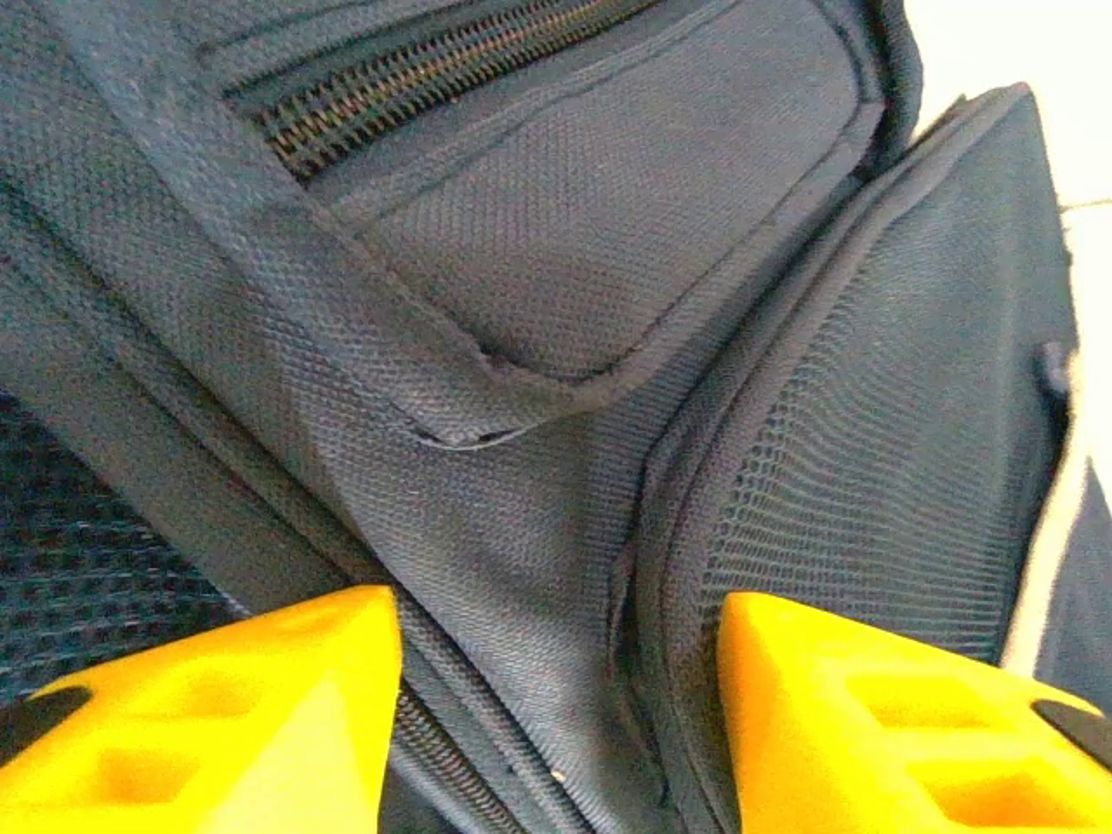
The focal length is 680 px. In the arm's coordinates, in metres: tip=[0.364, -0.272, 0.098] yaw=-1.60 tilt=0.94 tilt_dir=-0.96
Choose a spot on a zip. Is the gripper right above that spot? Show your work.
Zip: at (400, 79)
Going straight down, the gripper lands at: (560, 625)
Error right in the image ≈ -0.019 m
Error up in the image ≈ 0.073 m
Image right, in the arm's axes = (cos(yaw), sin(yaw)) = (cos(-1.60), sin(-1.60)) = (-0.029, -1.000)
Image up, in the arm's axes = (-sin(yaw), cos(yaw)) = (1.000, -0.029)
Move = error right × image right + error up × image up = -0.019 × (-0.029, -1.000) + 0.073 × (1.000, -0.029) = (0.074, 0.017) m
Target = tip + move = (0.364, -0.272) + (0.074, 0.017) = (0.438, -0.255) m
Distance to move = √(0.074² + 0.017²) = 0.076 m
Lined up (within 0.02 m)? 0.076 ≥ 0.02, so no
